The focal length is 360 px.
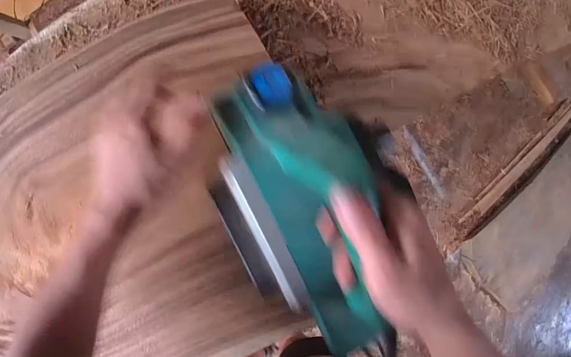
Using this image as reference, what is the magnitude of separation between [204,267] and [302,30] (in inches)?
13.76

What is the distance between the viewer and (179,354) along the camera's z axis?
0.35 m

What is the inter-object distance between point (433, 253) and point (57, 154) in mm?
408

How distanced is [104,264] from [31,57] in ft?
1.24

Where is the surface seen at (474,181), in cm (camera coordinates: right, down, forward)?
(90.2, -1.3, 152.3)

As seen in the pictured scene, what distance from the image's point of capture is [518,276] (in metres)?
1.48

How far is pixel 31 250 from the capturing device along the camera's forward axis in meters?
0.34

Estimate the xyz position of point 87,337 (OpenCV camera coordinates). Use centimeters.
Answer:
(-18.1, 14.1, 26.1)

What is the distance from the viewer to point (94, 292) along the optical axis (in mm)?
270

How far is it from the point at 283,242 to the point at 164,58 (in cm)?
26.6

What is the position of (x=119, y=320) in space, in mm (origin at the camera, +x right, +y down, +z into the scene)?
(-188, 157, 345)

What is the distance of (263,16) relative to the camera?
1.555ft

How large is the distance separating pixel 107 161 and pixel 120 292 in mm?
156

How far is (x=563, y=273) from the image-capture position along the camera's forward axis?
1.60 m

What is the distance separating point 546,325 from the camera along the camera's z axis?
1521mm

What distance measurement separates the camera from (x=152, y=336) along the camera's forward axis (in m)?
0.35

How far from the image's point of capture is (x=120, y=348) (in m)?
0.34

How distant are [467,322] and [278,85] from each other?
0.24 m
